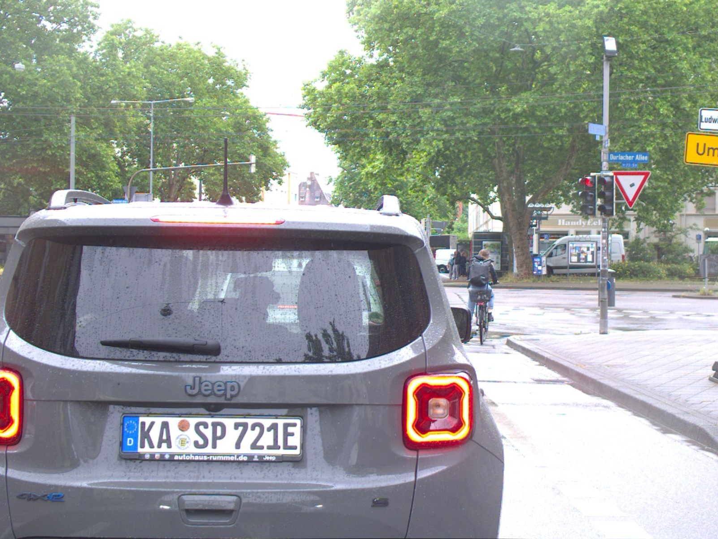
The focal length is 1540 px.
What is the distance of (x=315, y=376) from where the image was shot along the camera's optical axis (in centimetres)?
440

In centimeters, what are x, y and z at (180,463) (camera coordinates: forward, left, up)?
(441, 51, -55)

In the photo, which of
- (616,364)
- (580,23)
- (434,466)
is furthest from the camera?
(580,23)

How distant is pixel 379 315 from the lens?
449 cm

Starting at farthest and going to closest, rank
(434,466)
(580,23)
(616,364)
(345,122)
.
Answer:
1. (345,122)
2. (580,23)
3. (616,364)
4. (434,466)

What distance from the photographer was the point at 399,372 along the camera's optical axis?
4.49 metres

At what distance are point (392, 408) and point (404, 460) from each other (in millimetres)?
161

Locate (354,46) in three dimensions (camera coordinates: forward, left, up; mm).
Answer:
(78259, 220, 11284)

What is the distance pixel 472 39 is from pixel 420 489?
67283mm

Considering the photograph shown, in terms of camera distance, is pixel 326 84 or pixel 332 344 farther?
pixel 326 84

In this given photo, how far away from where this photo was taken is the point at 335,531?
4.35m

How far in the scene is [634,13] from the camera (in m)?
70.6

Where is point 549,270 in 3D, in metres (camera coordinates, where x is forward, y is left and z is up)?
(75.95, -9.43, -0.05)

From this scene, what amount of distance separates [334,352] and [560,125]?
2691 inches

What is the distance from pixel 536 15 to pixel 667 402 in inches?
2229

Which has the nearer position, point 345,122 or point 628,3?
point 628,3

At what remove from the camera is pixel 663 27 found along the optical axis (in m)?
69.7

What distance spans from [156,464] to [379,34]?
73.0 m

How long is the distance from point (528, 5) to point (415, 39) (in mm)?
6048

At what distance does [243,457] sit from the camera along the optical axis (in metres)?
4.44

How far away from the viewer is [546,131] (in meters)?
74.1

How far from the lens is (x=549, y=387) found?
18.1 m
